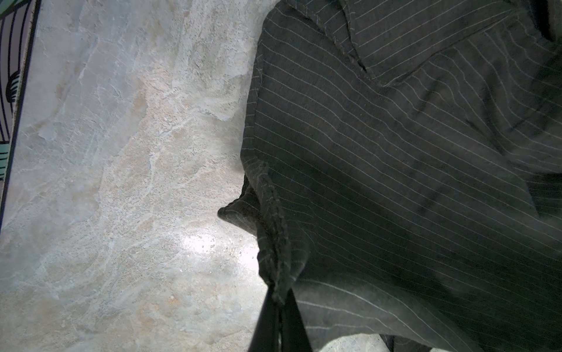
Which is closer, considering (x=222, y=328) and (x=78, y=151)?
(x=78, y=151)

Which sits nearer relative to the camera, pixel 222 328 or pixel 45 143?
pixel 45 143

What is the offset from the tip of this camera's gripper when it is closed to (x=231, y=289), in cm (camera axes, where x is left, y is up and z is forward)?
(6.0, -8.3, 16.5)

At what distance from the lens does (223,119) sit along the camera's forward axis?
22.1 cm

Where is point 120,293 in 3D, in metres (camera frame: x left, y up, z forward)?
(0.194, -0.131, 0.242)

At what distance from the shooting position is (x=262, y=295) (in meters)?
0.265

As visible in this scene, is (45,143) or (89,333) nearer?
(45,143)

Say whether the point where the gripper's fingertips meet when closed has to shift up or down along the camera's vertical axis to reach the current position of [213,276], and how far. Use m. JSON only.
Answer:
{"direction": "down", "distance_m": 0.065}

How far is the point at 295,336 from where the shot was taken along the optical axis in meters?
0.063

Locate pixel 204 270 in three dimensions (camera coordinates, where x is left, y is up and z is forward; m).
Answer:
(0.093, -0.107, 0.250)

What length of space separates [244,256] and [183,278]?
8.1cm

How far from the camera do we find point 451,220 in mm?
249

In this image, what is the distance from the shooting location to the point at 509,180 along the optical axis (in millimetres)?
241

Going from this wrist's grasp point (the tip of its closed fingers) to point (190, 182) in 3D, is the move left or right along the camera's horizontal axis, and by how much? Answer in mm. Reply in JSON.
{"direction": "left", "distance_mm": 100}

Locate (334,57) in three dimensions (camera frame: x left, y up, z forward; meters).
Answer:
(-0.060, 0.122, 0.211)

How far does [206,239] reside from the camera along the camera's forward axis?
9.57 inches

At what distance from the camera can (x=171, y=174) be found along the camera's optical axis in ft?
0.737

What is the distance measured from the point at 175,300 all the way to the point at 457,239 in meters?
0.368

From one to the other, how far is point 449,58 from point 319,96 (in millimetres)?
153

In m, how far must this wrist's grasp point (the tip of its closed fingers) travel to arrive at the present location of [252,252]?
0.166

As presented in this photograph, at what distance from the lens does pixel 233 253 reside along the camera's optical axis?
25.1cm

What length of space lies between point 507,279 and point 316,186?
27.5 cm

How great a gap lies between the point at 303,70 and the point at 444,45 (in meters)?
0.159

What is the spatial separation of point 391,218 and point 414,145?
8.8 cm

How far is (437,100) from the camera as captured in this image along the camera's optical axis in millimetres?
227
